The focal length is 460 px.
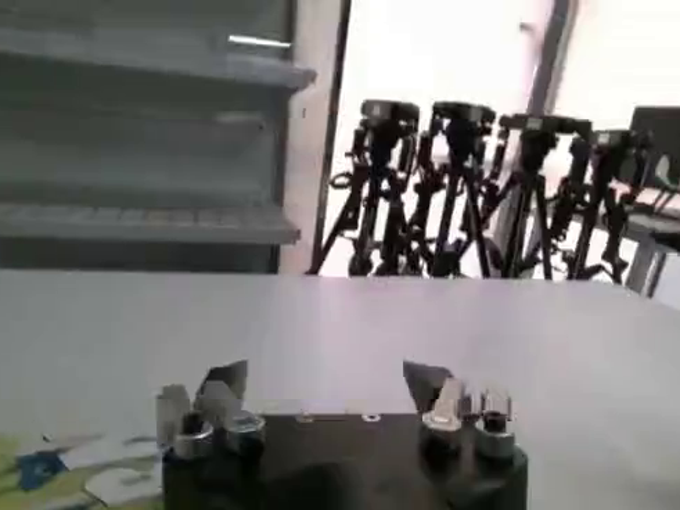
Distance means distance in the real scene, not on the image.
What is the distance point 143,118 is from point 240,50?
0.341 meters

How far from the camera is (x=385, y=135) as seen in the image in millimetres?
1248

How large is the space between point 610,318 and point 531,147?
962 millimetres

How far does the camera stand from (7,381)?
12.55 inches

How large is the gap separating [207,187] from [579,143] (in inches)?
42.64

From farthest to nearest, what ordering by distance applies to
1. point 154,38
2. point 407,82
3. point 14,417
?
point 407,82 > point 154,38 > point 14,417

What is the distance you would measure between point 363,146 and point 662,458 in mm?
1064

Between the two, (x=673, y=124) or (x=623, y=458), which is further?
(x=673, y=124)

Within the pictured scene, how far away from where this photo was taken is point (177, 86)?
4.104 ft

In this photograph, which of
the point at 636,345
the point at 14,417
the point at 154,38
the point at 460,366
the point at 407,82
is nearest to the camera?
the point at 14,417

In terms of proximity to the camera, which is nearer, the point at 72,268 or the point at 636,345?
the point at 636,345

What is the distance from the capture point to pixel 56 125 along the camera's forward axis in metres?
1.178

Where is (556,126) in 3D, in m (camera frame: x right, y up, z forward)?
(0.635, 0.379, 1.409)

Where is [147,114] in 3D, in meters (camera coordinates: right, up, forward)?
(-0.542, 0.395, 1.245)

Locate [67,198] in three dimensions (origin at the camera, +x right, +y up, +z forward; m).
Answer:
(-0.695, 0.143, 1.106)

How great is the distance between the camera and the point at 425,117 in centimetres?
176.0

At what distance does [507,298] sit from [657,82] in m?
1.896

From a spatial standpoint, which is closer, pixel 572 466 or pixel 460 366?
pixel 572 466

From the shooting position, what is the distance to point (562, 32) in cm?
181.9

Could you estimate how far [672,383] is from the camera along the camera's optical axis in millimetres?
482

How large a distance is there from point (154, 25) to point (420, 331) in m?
1.166

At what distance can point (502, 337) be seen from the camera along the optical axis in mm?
527

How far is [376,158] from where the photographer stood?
4.197ft
